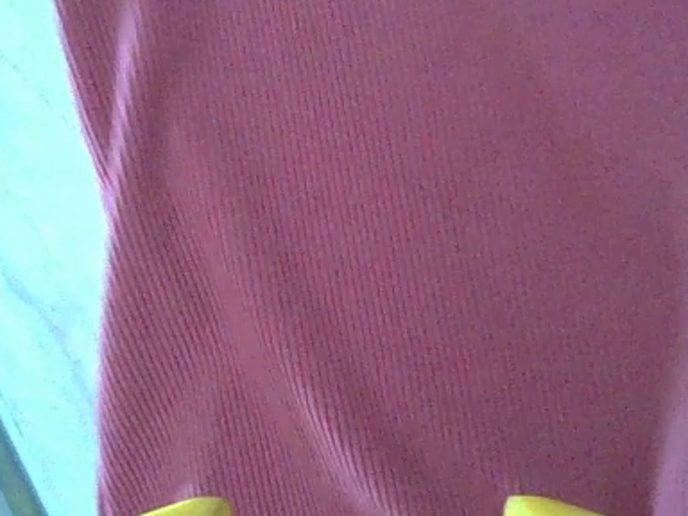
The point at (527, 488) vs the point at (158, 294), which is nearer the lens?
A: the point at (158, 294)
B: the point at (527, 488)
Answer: B
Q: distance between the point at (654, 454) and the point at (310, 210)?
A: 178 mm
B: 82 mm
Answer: B
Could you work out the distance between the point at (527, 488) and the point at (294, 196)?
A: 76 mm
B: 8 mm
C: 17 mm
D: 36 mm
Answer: A
